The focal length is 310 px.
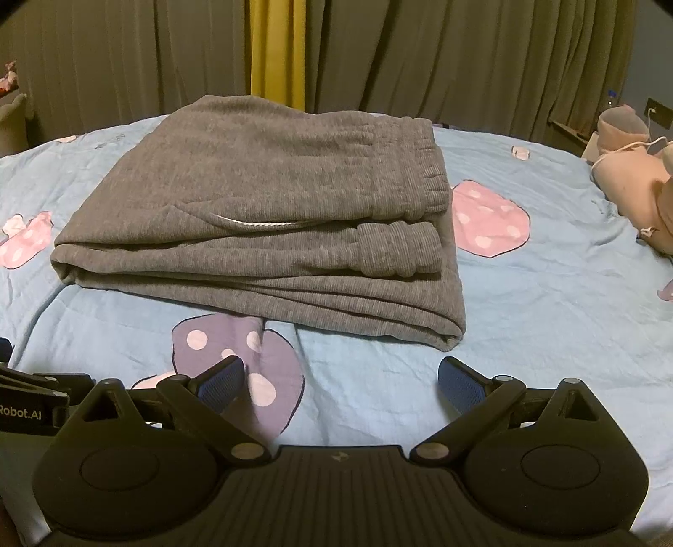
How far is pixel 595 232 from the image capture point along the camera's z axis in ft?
0.910

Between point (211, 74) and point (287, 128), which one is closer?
point (287, 128)

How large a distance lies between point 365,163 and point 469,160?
235 mm

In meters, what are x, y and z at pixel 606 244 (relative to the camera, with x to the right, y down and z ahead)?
(0.306, -0.051, 0.262)

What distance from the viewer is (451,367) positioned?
120mm

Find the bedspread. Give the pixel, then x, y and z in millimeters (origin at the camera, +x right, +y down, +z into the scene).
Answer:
(547, 337), at (146, 35, 186)

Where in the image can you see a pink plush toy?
(635,177)

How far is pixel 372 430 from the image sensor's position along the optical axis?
148 millimetres

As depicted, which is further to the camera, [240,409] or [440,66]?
[440,66]

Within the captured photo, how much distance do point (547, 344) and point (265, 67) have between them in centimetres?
113.9

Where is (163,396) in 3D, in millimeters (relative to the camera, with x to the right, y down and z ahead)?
(-51, 31, 75)

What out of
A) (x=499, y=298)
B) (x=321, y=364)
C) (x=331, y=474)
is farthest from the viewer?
(x=499, y=298)

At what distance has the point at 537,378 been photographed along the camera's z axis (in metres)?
0.164

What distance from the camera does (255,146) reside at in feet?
0.836

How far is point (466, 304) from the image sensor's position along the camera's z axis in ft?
0.674

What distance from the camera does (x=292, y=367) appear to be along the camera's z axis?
16.0 cm

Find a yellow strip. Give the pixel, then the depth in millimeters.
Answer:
(276, 46), 812 millimeters

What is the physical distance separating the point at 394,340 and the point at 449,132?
0.449m

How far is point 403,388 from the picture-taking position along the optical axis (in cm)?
16.6

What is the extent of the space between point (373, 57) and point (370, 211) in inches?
41.74
